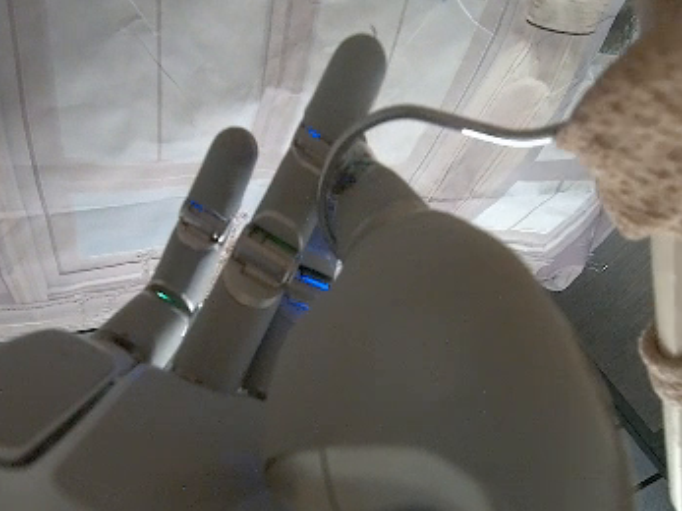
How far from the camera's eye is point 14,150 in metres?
0.332

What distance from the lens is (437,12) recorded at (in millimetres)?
401

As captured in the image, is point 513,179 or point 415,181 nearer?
point 415,181

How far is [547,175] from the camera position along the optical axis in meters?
0.639

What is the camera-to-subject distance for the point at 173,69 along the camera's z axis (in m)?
0.342

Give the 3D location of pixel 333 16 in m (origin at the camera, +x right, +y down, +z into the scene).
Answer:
(-0.009, -0.173, 0.365)

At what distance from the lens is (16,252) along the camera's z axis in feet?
1.292

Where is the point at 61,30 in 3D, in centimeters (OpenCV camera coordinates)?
(-20.2, -14.9, 30.7)

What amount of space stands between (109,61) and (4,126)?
0.315 ft

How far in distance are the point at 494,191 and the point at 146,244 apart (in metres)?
0.453

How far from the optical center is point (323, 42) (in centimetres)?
37.2

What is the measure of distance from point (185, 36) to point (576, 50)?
0.402m

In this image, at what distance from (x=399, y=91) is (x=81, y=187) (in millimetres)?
304

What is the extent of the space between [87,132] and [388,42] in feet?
0.855

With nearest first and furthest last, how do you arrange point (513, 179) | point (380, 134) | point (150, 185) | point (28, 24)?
point (28, 24), point (150, 185), point (380, 134), point (513, 179)

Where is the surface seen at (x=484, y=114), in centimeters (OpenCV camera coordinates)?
(15.0, -13.7, 50.8)

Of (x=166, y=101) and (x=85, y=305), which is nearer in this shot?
(x=166, y=101)

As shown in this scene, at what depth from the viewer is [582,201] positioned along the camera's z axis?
0.722 m

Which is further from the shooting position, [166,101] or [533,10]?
[533,10]

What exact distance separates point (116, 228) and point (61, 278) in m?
0.090

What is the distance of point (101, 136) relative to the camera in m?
0.349

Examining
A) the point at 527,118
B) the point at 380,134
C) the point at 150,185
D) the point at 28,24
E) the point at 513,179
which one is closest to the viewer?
the point at 28,24

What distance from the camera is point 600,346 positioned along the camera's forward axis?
6.497 ft
